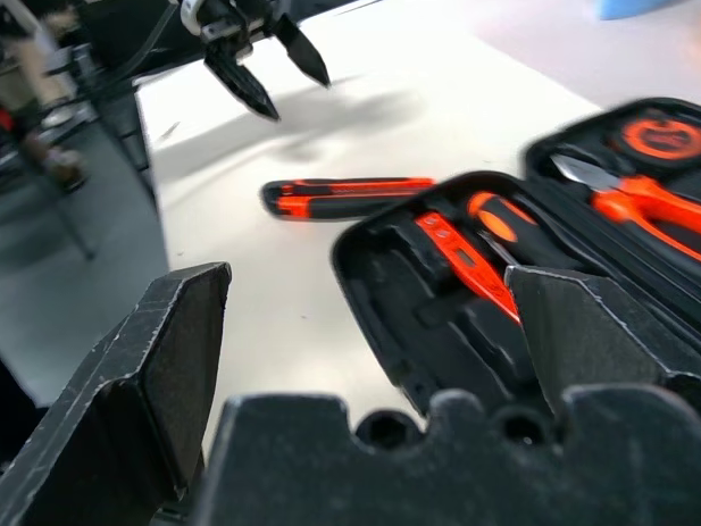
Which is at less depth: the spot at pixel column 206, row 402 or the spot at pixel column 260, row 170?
spot at pixel column 206, row 402

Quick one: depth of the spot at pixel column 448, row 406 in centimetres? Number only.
5.1

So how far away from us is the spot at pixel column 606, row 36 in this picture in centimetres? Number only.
45.3

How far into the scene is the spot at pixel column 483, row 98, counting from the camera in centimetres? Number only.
41.1

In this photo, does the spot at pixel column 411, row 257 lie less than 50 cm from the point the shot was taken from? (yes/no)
yes

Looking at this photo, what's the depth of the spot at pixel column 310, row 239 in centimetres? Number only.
32.6

